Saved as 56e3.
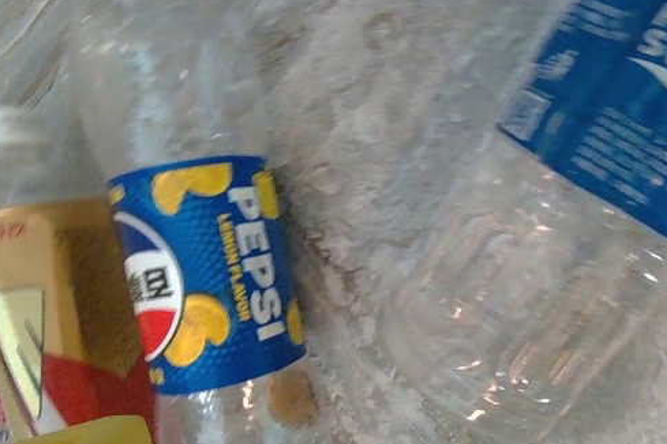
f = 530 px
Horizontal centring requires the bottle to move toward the left.
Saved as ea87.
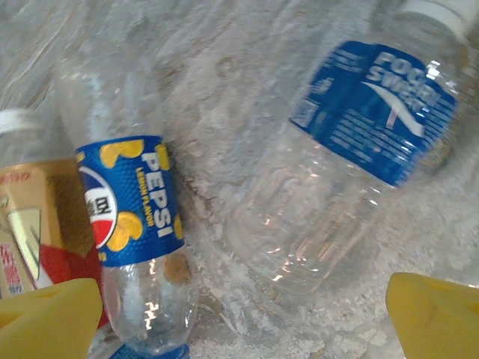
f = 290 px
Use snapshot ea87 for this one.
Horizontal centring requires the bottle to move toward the left.
